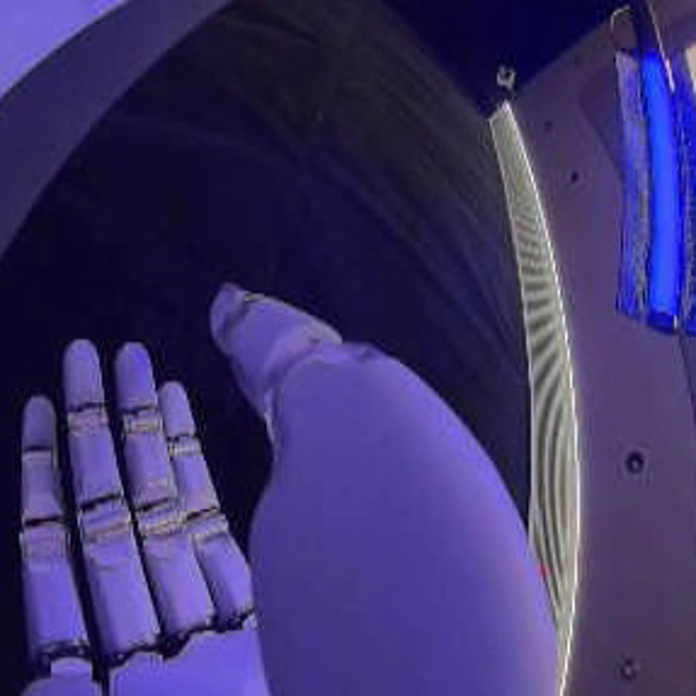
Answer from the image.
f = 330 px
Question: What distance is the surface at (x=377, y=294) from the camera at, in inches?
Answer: 38.8 in

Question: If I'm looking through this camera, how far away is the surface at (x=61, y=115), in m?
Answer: 0.197 m

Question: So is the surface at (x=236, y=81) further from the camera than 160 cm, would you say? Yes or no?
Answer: No

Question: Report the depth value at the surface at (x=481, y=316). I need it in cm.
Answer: 135.6 cm

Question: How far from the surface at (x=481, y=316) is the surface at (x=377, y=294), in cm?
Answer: 60.2 cm

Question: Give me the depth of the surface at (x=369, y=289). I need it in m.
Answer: 0.971 m

